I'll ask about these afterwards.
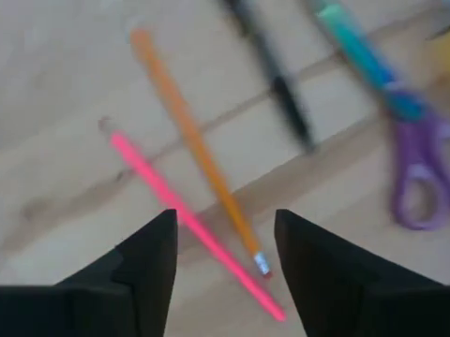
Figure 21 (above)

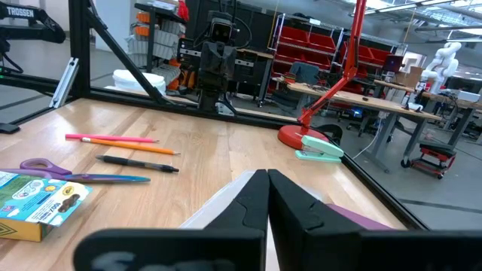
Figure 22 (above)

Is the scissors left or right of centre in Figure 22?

Left.

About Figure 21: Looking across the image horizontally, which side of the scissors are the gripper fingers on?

Left.

